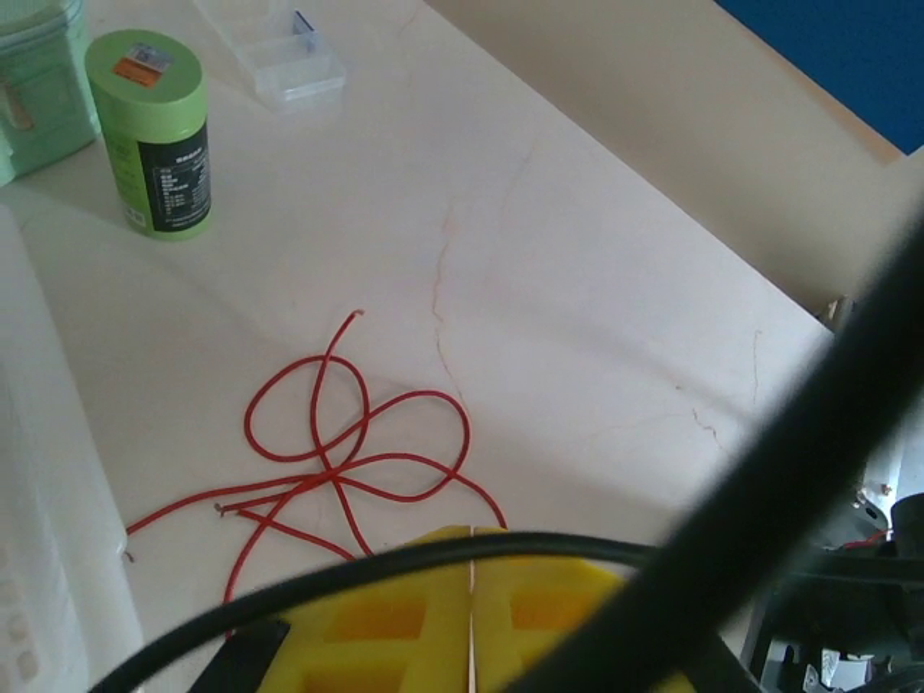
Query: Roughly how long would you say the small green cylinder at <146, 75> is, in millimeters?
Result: I'd put the small green cylinder at <146, 75> at 111 mm.
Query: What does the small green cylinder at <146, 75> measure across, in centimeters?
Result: Probably around 5.0 cm.
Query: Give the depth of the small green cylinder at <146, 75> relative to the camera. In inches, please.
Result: The depth is 10.2 in.
